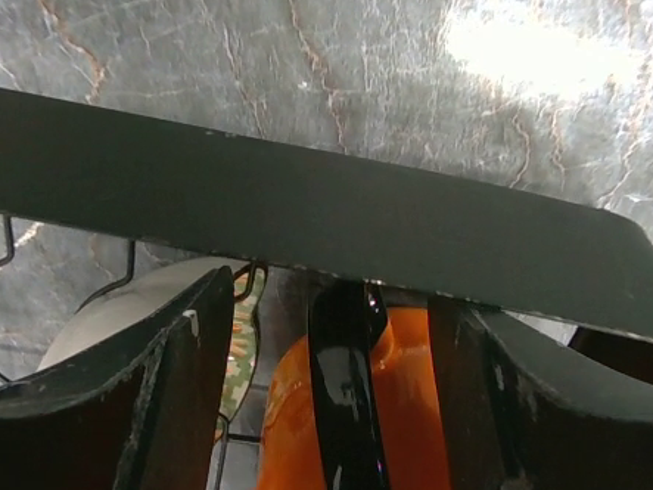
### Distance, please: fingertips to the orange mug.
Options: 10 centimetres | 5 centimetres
5 centimetres

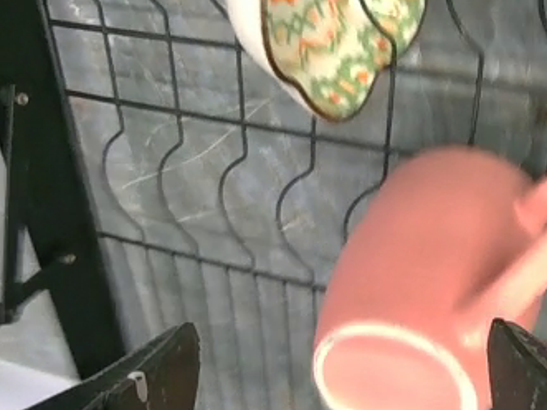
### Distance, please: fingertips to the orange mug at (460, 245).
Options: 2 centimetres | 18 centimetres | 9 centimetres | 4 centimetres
9 centimetres

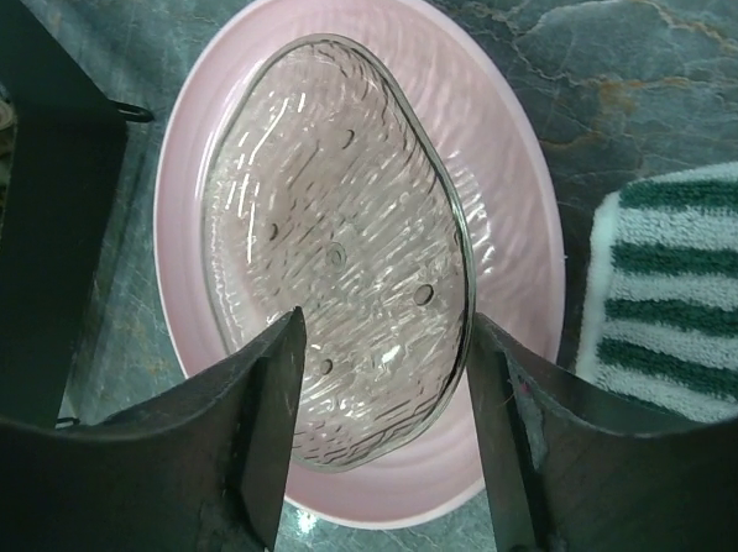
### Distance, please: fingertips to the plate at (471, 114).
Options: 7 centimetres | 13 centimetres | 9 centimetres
7 centimetres

